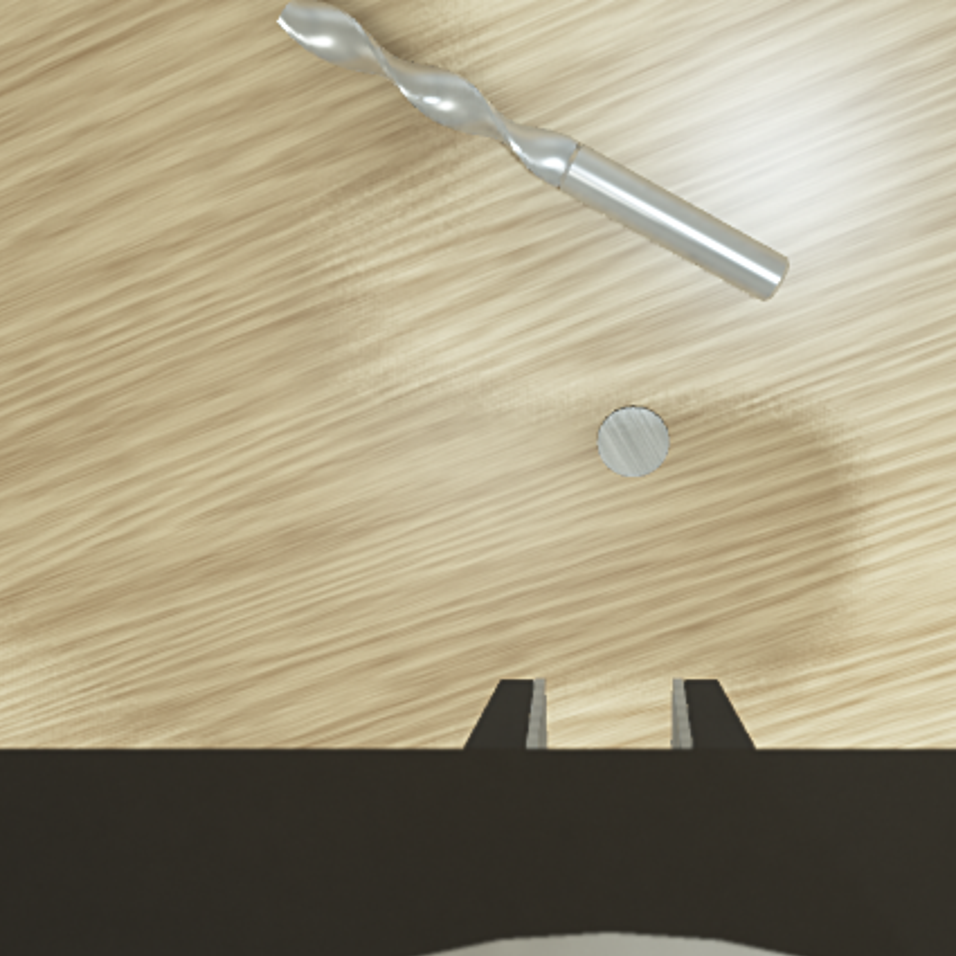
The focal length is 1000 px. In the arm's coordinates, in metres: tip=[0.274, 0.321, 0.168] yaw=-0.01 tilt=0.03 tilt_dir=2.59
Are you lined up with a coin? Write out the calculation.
Coin: pixel (633, 442)
Going straight down, the gripper lands at: (619, 465)
Gap right in the image ≈ 0.004 m
Gap up in the image ≈ 0.007 m
Image right, in the arm's axes = (cos(yaw), sin(yaw)) = (cos(-0.01), sin(-0.01)) = (1.000, -0.010)
Image up, in the arm's axes = (-sin(yaw), cos(yaw)) = (0.010, 1.000)
Move = gap right × image right + gap up × image up = 0.004 × (1.000, -0.010) + 0.007 × (0.010, 1.000) = (0.004, 0.007) m
New position = tip + move = (0.274, 0.321) + (0.004, 0.007) = (0.278, 0.328) m
Length of the move = √(0.004² + 0.007²) = 0.008 m
Lined up (within 0.02 m)? 0.008 < 0.02, so yes
